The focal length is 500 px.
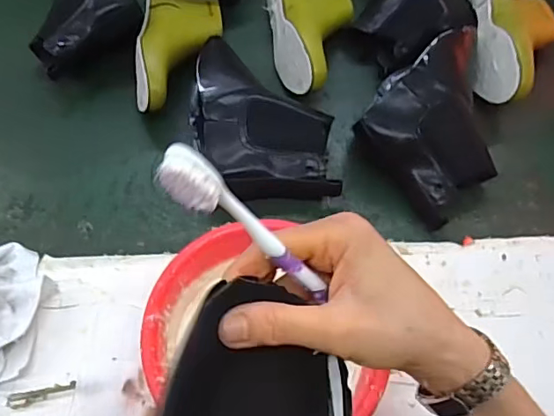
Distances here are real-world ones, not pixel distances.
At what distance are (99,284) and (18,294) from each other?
0.07 meters

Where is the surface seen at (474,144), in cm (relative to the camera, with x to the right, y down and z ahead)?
(21.4, -7.0, 56.8)

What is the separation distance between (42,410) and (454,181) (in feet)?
1.52

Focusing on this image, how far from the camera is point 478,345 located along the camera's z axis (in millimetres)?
268

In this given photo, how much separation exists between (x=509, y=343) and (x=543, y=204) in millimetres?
192

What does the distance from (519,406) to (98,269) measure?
1.237 ft

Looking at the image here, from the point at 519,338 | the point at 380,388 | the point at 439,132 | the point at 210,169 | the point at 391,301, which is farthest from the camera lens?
the point at 439,132

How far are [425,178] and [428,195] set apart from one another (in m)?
0.02

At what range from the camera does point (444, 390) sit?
273 mm

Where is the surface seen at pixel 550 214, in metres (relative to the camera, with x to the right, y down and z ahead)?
(0.304, 0.008, 0.584)

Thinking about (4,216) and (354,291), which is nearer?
(354,291)

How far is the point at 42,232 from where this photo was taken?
21.83 inches

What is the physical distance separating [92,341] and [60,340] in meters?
0.03

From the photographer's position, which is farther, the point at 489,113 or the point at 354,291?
the point at 489,113

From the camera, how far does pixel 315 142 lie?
615mm

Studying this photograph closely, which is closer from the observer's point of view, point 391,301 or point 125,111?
point 391,301

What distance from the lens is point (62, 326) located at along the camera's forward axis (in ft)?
1.51

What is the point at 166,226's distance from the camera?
0.56 m

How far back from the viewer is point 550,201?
0.59 metres

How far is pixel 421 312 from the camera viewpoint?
0.26 meters

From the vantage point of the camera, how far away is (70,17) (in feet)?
2.08

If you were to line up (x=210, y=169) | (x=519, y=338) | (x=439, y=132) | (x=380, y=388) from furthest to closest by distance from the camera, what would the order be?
(x=439, y=132)
(x=519, y=338)
(x=380, y=388)
(x=210, y=169)

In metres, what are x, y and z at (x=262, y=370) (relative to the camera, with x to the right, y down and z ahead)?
(-0.009, 0.086, 0.267)
